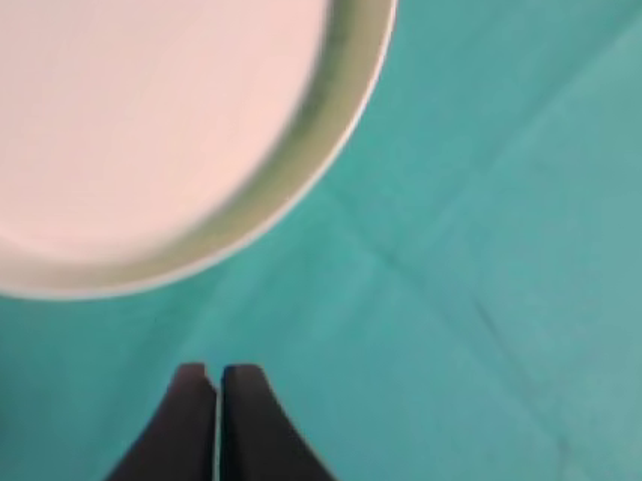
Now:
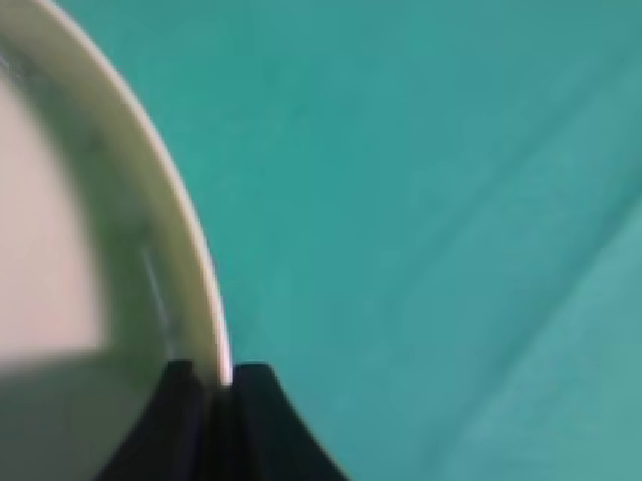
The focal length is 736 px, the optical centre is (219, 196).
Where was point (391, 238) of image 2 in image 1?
[471, 8]
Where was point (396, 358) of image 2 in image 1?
[461, 95]
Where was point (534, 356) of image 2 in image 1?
[566, 108]
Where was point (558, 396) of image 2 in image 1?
[580, 138]
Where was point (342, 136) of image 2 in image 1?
out of view
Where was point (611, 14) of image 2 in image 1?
out of view
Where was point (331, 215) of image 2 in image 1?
out of view
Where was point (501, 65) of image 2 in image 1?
out of view
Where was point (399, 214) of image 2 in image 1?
out of view
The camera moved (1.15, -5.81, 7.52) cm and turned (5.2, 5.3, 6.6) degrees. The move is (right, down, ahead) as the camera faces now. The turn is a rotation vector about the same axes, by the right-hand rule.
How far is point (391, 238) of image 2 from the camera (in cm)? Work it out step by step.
Same point in image 1: (471, 8)
Lens distortion: small
Without the rotation = (471, 8) rotated by (-5.2, -5.3, -6.6) degrees = (375, 59)
Disparity in y = 59 − 238 = -179 px
Pixels from centre = 59 − 196 = -137 px
Depth = (focal length × move down − pixels from centre × move ahead) ÷ disparity = (736 × (-5.81) − (-137) × 7.52) ÷ (-179) = (-4276.16 − (-1030.24)) ÷ (-179) = -3245.92 ÷ (-179) = 18.1 cm
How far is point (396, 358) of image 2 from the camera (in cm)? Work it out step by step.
Same point in image 1: (461, 95)
Lens distortion: small
Without the rotation = (461, 95) rotated by (-5.2, -5.3, -6.6) degrees = (377, 142)
Disparity in y = 142 − 358 = -216 px
Pixels from centre = 142 − 196 = -54 px
Depth = (focal length × move down − pixels from centre × move ahead) ÷ disparity = (736 × (-5.81) − (-54) × 7.52) ÷ (-216) = (-4276.16 − (-406.08)) ÷ (-216) = -3870.08 ÷ (-216) = 17.9 cm
